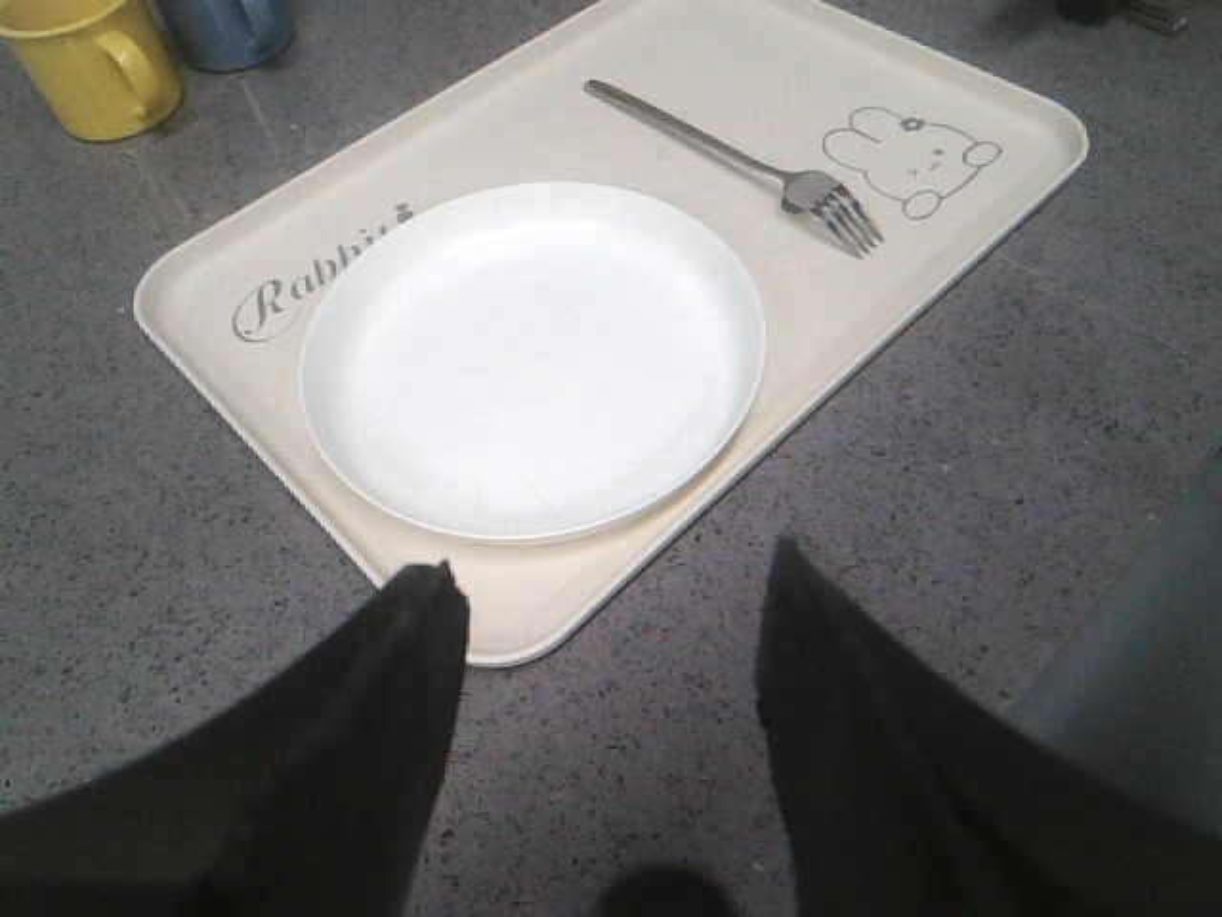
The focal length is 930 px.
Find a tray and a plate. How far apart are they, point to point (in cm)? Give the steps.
Tray: at (631, 58), depth ≈ 51.4 cm
Plate: at (531, 352), depth ≈ 38.8 cm
Difference across the image ≈ 17.5 cm
Depth difference = 51.4 - 38.8 = 12.6 cm
Distance = sqrt(difference across the image^2 + depth difference^2) = sqrt(17.5^2 + 12.6^2) = 21.6 cm
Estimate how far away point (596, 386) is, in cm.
37.4
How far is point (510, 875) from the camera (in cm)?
27.5
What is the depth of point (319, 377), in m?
0.370
